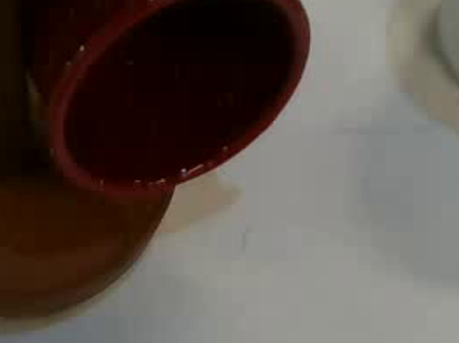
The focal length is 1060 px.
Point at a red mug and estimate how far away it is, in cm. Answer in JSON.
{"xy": [165, 53], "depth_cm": 43.1}
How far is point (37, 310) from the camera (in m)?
0.424
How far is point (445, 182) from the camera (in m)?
0.454
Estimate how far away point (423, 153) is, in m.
0.460
